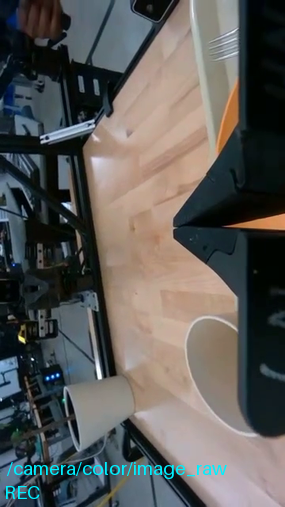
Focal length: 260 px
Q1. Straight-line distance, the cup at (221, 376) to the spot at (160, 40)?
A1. about 43.2cm

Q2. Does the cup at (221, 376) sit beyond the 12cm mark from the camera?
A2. yes

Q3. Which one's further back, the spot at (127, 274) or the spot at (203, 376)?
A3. the spot at (127, 274)

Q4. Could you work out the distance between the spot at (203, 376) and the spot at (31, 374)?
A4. about 598.8cm

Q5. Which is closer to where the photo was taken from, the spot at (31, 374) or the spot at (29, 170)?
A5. the spot at (29, 170)

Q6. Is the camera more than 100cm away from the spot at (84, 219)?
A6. no

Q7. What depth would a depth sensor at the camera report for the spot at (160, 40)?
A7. about 36.0cm

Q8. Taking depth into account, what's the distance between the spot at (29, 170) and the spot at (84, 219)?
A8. about 30.8cm

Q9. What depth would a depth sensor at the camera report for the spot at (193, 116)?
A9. about 32.5cm

